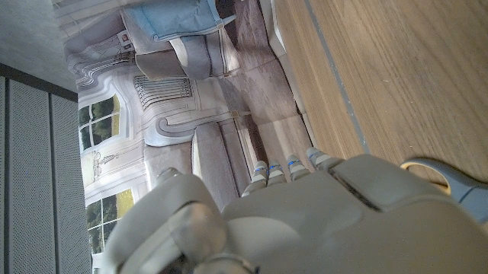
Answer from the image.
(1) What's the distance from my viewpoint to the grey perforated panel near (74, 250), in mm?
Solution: 1030mm.
